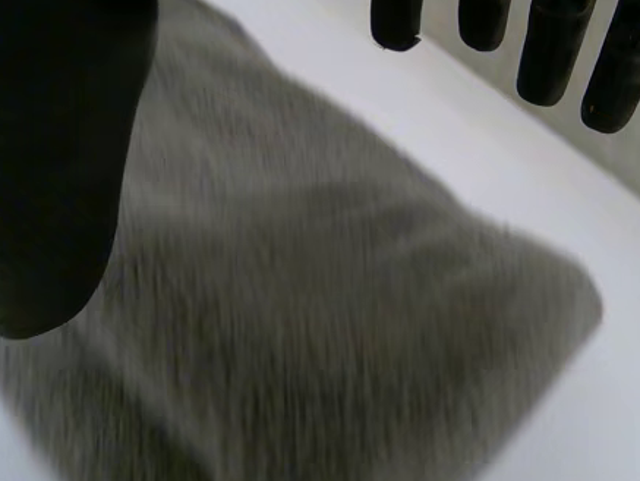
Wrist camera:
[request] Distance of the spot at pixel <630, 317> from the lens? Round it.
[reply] 43 cm
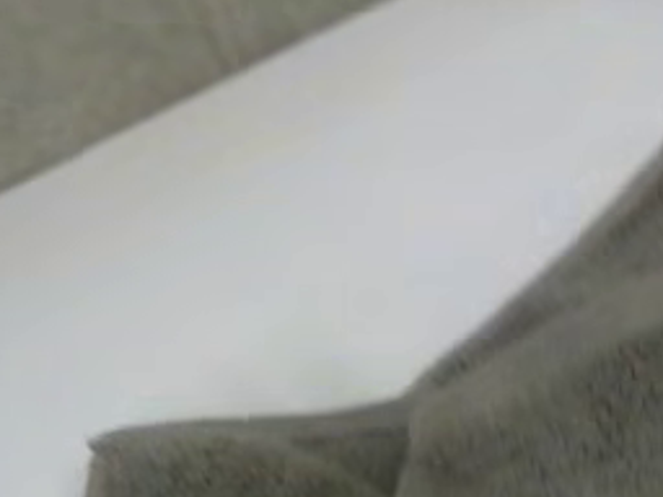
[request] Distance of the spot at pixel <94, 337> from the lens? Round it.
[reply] 56 cm
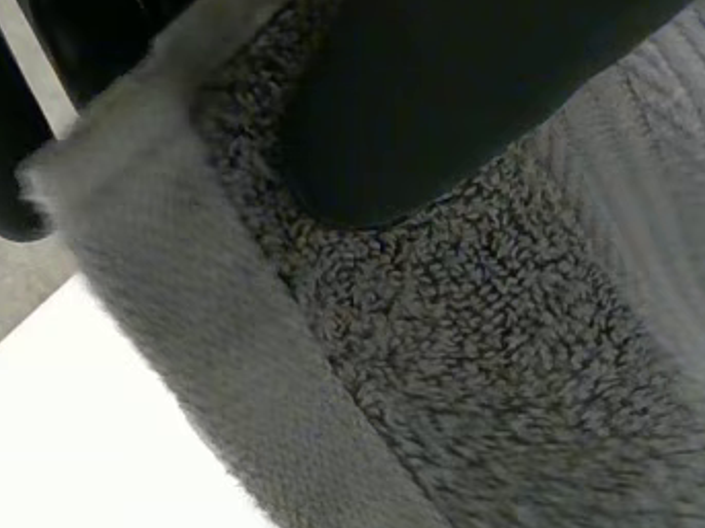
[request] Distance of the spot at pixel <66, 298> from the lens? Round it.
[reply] 68 cm
